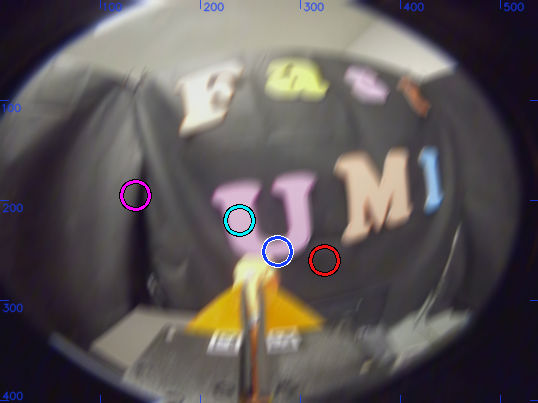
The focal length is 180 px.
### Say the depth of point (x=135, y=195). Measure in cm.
42.9 centimetres.

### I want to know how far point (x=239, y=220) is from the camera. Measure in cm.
53.3 centimetres.

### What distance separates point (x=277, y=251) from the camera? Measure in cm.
54.6 centimetres.

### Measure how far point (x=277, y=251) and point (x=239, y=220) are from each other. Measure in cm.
16.2 centimetres.

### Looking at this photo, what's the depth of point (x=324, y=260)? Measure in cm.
55.7 centimetres.

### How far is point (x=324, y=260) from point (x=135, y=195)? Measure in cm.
62.9 centimetres.

